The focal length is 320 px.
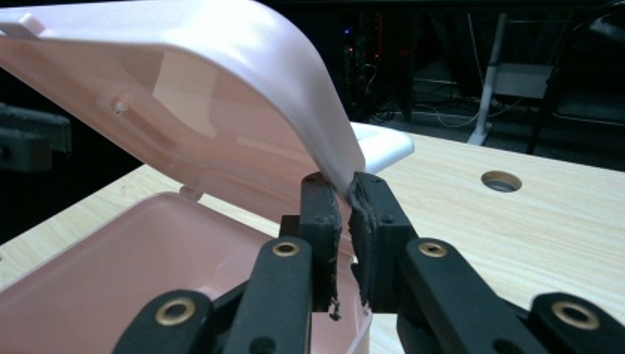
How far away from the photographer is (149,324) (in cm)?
5.0

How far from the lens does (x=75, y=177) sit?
39.65 inches

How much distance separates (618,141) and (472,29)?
0.87 meters

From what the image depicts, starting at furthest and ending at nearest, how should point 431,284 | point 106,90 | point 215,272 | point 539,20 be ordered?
point 539,20 > point 215,272 > point 106,90 > point 431,284

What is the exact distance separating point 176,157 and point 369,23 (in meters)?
1.97

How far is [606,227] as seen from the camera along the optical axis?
1.170 ft

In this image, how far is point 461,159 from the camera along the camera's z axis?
1.619 feet

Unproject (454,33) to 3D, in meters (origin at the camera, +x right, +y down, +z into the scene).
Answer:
(0.782, -0.790, 1.780)

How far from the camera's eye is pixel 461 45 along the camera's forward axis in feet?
5.81

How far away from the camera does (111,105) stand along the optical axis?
209 mm

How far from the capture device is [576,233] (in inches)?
13.90

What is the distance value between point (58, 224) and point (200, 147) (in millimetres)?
386

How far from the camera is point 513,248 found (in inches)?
13.62

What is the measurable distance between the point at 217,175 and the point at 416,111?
6.487 ft

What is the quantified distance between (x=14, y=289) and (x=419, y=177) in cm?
44.1

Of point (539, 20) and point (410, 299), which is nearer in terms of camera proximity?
point (410, 299)

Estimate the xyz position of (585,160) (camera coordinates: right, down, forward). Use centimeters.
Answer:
(121.8, -7.3, 143.4)

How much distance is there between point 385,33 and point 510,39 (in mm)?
633

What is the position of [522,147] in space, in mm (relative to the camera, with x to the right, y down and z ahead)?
(1025, -145, 1568)

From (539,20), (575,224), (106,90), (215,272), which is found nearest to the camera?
(106,90)

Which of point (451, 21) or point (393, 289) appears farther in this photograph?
point (451, 21)

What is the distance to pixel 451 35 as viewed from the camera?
1.80m

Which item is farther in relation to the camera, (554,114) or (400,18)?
(400,18)
